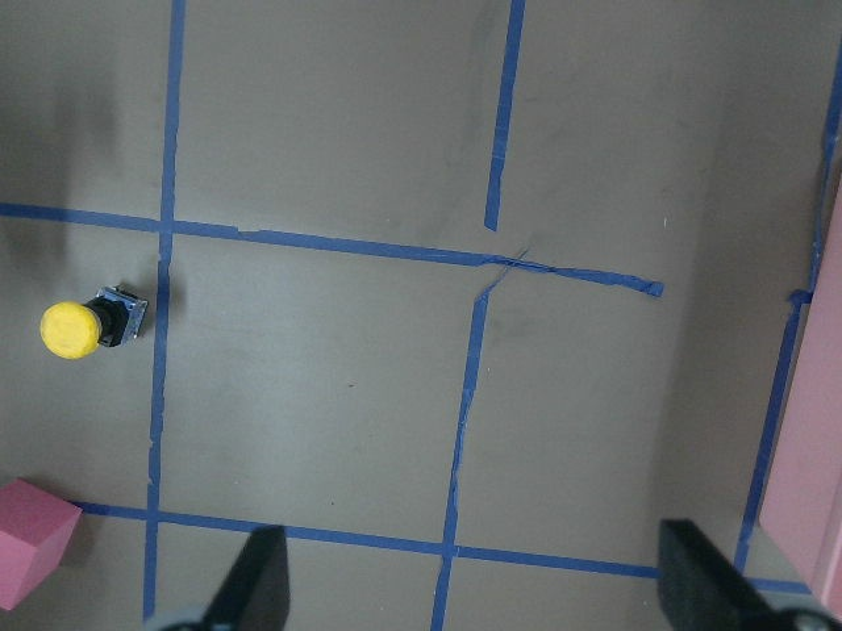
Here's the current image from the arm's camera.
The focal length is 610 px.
Input: What is the lateral distance, with direction, from the gripper tips to the pink cube seen at x=36, y=519 in inches? A rough figure will do.
Output: left by 12 in
Input: What distance along the pointing axis separates the jaws from the pink cube seen at x=36, y=519 in inches? A rough figure will do.
Output: 11 in
